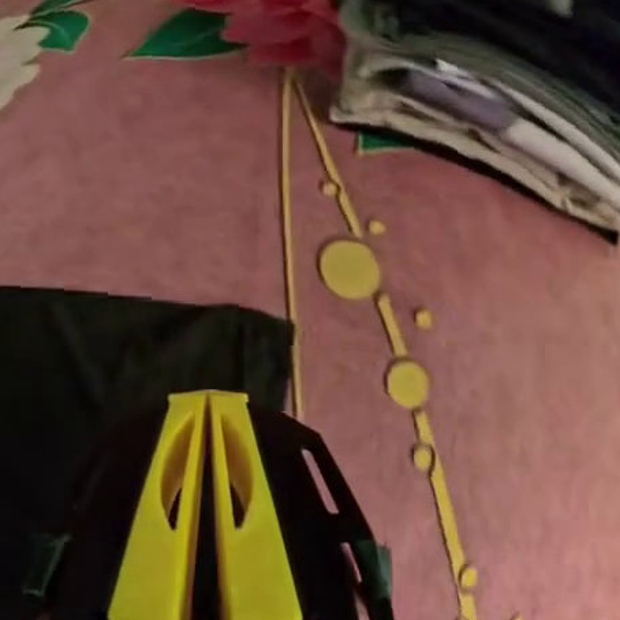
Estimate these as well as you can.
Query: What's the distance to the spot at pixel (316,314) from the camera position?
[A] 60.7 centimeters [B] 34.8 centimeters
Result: [B]
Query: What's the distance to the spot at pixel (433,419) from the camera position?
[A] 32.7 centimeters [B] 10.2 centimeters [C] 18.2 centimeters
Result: [A]
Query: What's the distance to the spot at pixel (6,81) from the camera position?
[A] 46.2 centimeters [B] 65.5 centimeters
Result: [A]
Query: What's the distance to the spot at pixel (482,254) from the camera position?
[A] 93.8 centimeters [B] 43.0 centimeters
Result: [B]
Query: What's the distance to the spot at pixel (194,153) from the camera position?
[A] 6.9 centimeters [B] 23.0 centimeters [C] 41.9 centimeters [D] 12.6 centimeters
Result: [C]
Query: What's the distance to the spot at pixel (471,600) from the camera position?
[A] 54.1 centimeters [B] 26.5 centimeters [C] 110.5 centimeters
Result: [B]
